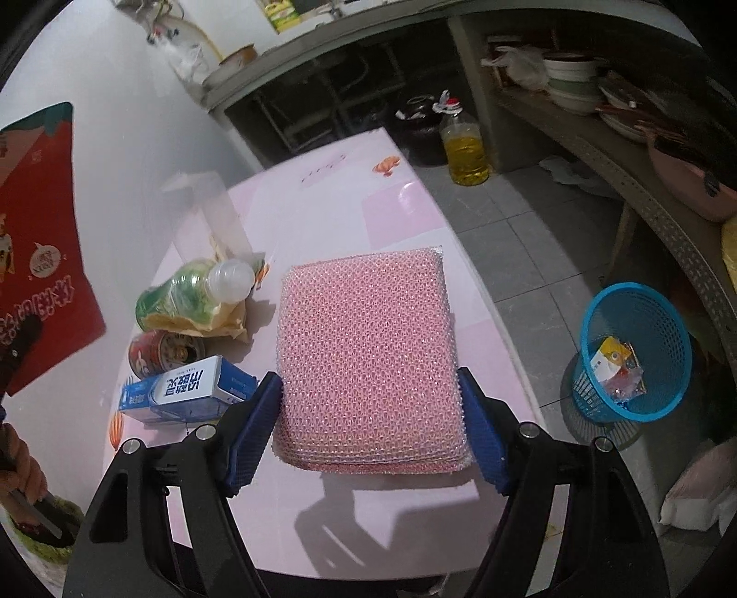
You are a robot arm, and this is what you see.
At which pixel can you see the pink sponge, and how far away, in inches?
(369, 364), 4.4 inches
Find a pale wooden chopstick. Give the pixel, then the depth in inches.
not visible
